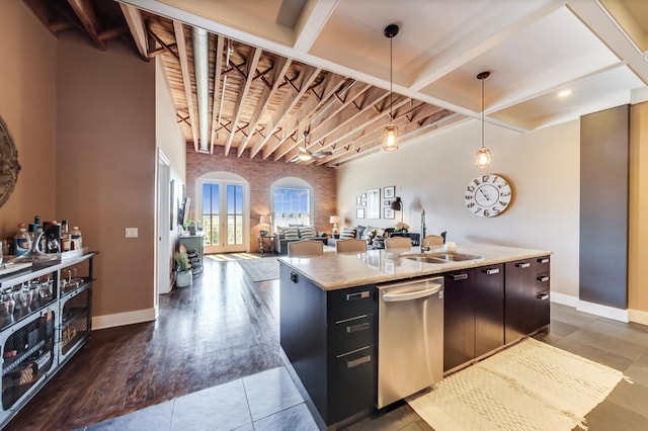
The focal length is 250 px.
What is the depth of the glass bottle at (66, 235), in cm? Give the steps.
Edges: (65, 220), (65, 251)
Real size ≈ 29.6 cm
Apparent size = 251 − 220 = 31 px
Depth = focal length × real size ÷ apparent size = 250 × 29.6 ÷ 31 = 238.7 cm
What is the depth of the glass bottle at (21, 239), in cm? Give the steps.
Edges: (22, 223), (22, 255)
Real size ≈ 25.9 cm
Apparent size = 255 − 223 = 32 px
Depth = focal length × real size ÷ apparent size = 250 × 25.9 ÷ 32 = 202.3 cm
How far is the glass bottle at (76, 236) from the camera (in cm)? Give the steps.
Edges: (75, 226), (77, 249)
Real size ≈ 23.1 cm
Apparent size = √((77 − 75)² + (249 − 226)²) = 23 px
Depth = focal length × real size ÷ apparent size = 250 × 23.1 ÷ 23 = 251.1 cm
